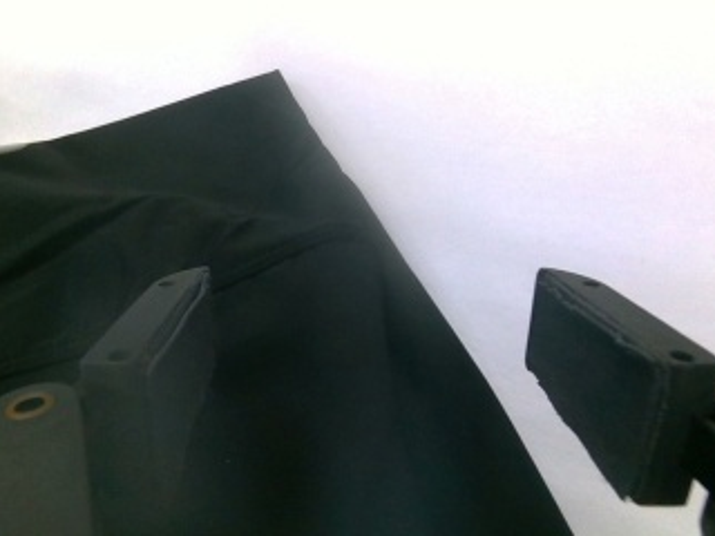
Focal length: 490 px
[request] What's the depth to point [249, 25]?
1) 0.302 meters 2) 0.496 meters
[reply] 1)
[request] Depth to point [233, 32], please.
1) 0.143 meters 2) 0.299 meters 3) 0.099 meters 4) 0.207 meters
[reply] 2)
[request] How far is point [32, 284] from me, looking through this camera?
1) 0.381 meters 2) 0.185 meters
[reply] 2)
